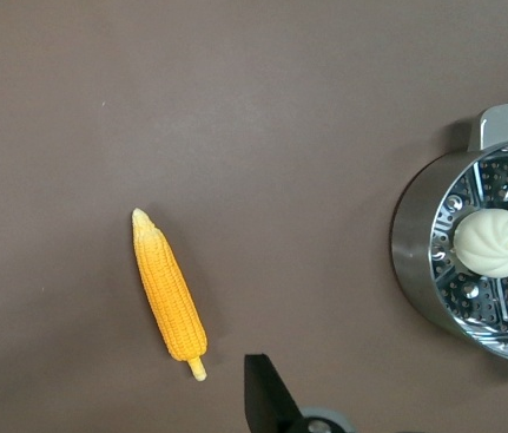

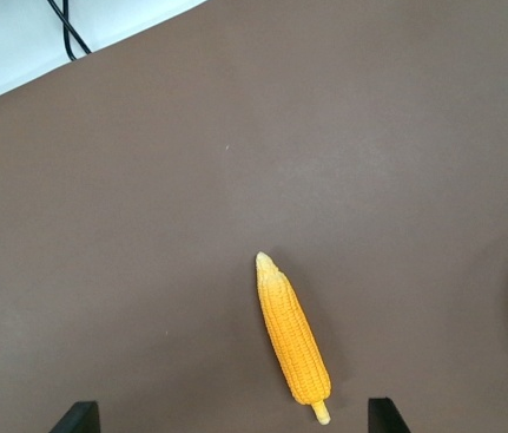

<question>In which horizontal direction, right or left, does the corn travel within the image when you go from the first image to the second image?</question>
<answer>right</answer>
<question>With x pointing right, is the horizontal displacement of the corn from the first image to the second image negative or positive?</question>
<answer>positive</answer>
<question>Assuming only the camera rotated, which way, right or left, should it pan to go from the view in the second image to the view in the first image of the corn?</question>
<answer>right</answer>
